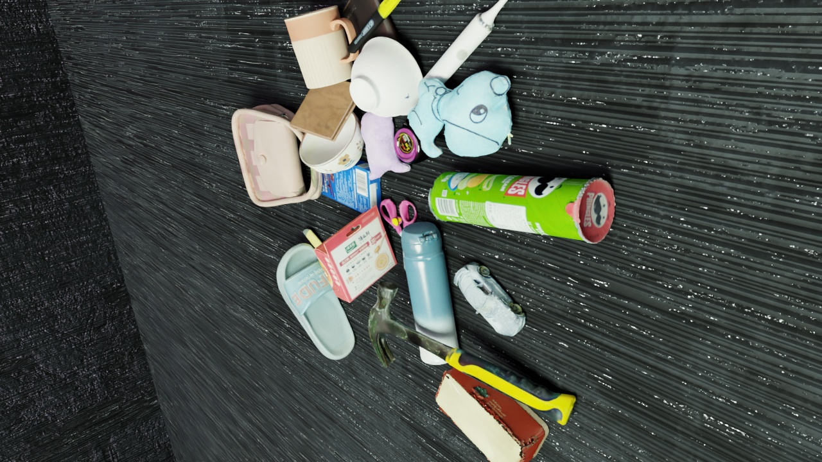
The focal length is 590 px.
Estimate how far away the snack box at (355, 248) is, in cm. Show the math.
Edge pixels: (329, 278), (387, 235)
Physical size across the line of sight: about 11.9 cm
Apparent size = sqrt((387 - 329)^2 + (278 - 235)^2) = 72 px
Depth = focal length * physical size / apparent size = 590 * 11.9 / 72 = 97.5 cm
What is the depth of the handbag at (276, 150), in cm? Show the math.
Edge pixels: (264, 105), (288, 203)
Physical size across the line of sight: about 18.9 cm
Apparent size = sqrt((288 - 264)^2 + (203 - 105)^2) = 101 px
Depth = focal length * physical size / apparent size = 590 * 18.9 / 101 = 110.4 cm
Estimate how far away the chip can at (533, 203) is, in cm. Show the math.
Edge pixels: (428, 202), (614, 212)
Physical size across the line of sight: about 22.8 cm
Apparent size = sqrt((614 - 428)^2 + (212 - 202)^2) = 186 px
Depth = focal length * physical size / apparent size = 590 * 22.8 / 186 = 72.3 cm
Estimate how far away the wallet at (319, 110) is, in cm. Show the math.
Edge pixels: (348, 81), (316, 136)
Physical size across the line of sight: about 10.3 cm
Apparent size = sqrt((348 - 316)^2 + (136 - 81)^2) = 64 px
Depth = focal length * physical size / apparent size = 590 * 10.3 / 64 = 95.0 cm
